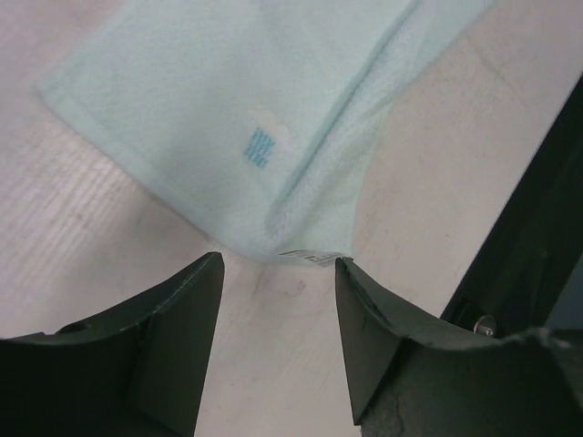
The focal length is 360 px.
How far is it from the surface at <267, 384> over to the surface at <321, 184>?
0.154m

Depth estimate for the surface at <37, 257>, please.
0.200m

need distance the surface at <37, 257> to the surface at <541, 228>
0.434m

Estimate depth: the surface at <167, 228>.
0.225m

Taking the surface at <267, 384> as the closer one, how much farther is the surface at <541, 228>?
0.100m

For this image, determine the depth of the surface at <321, 184>.
0.263m

From this vantage point, how far off is the surface at <127, 198>?
0.214m

What is the distance between the camera and the surface at <416, 43>?
0.280m

